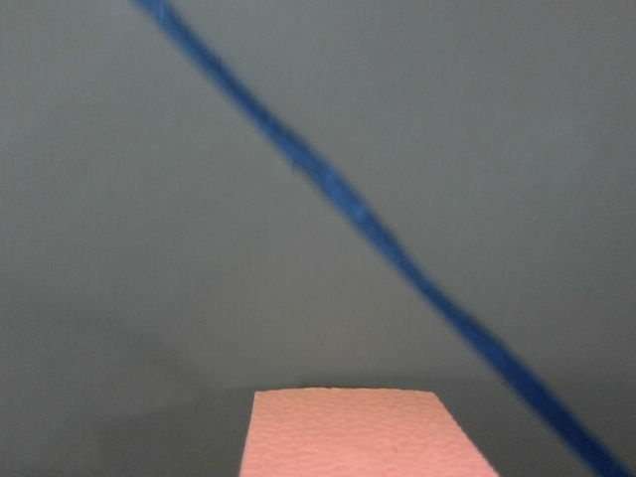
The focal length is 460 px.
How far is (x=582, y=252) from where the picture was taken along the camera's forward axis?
17.7 centimetres

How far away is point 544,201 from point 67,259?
174 millimetres

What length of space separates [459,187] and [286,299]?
0.08 m

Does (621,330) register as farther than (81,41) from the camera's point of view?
Yes

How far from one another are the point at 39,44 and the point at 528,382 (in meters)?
0.21

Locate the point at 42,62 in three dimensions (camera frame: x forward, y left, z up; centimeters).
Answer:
(15.7, 9.4, 6.1)

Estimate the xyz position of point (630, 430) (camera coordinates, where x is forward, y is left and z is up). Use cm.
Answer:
(18.0, -12.2, -7.4)

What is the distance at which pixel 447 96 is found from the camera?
17.1cm

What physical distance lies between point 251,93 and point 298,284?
70 mm

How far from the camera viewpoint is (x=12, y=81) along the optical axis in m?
0.16

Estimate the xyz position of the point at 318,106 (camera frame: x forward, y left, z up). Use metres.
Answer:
(0.167, 0.000, 0.048)

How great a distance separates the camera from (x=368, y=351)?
170 mm

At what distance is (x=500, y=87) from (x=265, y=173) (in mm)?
93

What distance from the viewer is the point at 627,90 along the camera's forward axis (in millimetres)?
177

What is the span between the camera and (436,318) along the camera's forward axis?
0.17m

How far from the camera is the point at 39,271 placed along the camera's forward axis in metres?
0.16

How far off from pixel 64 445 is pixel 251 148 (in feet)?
0.40

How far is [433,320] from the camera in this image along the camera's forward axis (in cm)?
17.2

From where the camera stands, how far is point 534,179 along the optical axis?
0.573ft
